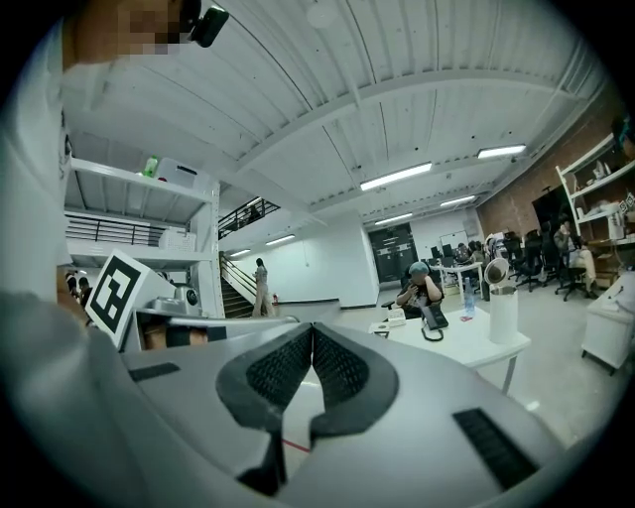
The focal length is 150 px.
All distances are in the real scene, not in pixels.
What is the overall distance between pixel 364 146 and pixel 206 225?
7.421 feet

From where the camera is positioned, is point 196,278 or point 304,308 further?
point 304,308

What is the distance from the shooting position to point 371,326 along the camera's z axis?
994 mm

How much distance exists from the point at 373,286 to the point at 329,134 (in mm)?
3899

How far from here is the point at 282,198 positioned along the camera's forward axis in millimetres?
2713

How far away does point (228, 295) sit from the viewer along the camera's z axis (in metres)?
4.226

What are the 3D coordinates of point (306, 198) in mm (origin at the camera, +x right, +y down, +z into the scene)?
(-201, -1174, 3244)

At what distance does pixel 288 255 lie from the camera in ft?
17.728

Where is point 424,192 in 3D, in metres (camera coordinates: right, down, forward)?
(3.163, -1.696, 3.630)

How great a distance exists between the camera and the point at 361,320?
3.122 meters

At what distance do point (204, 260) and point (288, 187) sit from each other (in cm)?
226.5

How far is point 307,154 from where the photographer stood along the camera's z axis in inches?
76.85

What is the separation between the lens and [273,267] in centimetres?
566.6

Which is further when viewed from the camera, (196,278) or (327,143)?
(327,143)

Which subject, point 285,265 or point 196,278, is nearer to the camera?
point 196,278

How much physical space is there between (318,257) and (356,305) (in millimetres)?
1888

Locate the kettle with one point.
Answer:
(504,310)

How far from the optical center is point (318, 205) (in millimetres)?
3460
